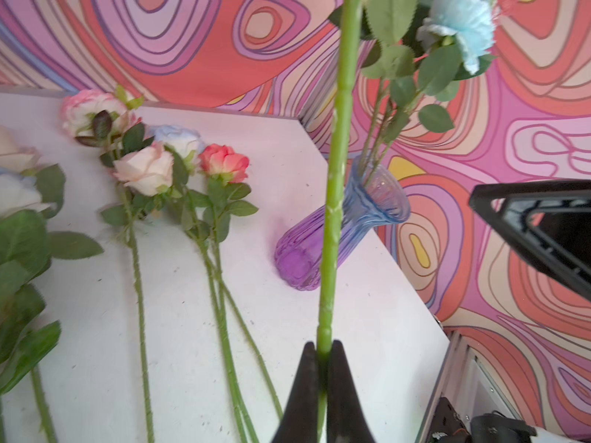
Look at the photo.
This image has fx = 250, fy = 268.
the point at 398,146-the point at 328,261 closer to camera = point at 328,261
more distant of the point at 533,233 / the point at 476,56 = point at 476,56
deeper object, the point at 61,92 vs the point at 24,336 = point at 61,92
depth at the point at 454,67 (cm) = 23.6
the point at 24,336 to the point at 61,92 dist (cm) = 36.7
